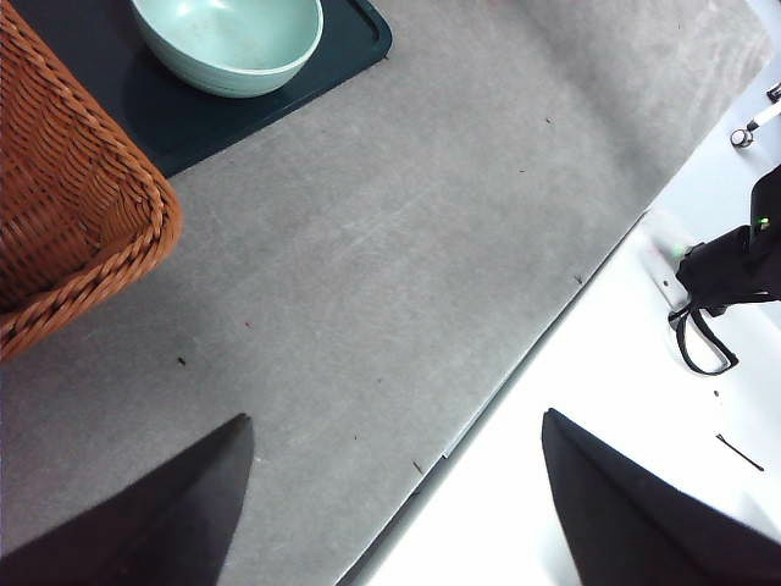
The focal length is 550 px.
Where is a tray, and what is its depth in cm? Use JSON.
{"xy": [184, 116], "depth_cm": 37.0}
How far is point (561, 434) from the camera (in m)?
0.107
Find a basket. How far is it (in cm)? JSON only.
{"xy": [61, 208], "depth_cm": 31.0}
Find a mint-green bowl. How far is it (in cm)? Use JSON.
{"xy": [226, 42], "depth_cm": 40.4}
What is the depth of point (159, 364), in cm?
31.3
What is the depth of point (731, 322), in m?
0.535
